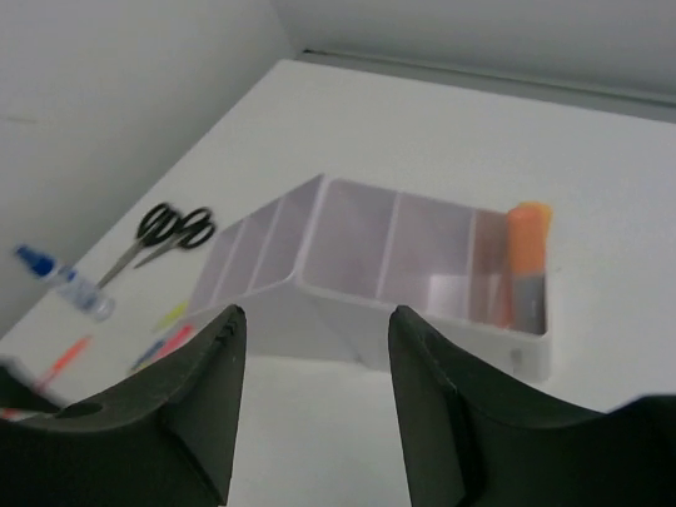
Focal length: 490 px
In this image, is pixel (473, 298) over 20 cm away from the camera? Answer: yes
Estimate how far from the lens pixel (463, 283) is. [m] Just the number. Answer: 0.413
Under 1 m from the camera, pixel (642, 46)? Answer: yes
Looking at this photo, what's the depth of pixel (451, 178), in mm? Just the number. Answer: 497
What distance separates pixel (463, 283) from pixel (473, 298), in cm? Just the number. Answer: 9.4
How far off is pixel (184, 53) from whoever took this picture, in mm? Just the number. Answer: 738
